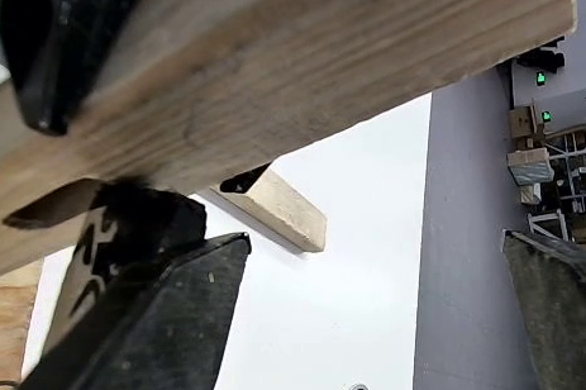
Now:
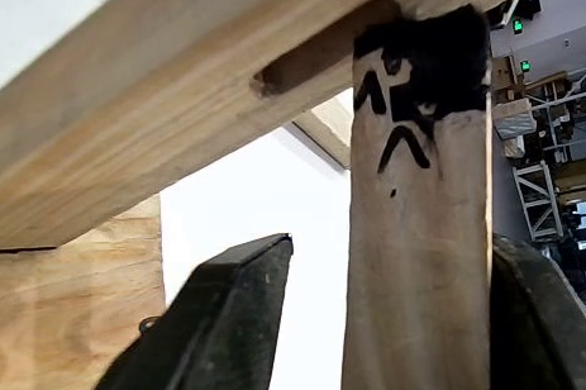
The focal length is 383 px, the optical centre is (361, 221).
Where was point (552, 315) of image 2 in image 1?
on the gripper
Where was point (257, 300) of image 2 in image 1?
on the gripper
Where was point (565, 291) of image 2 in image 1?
on the gripper
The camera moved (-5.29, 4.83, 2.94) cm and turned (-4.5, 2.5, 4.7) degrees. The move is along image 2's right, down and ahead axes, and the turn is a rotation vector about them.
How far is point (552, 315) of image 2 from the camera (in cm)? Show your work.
In image 1: it moves with the camera, so can't triangulate
Depth by eye ~ 6.1 cm
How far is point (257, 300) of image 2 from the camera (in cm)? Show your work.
In image 1: it moves with the camera, so can't triangulate
Depth by eye ~ 7.5 cm
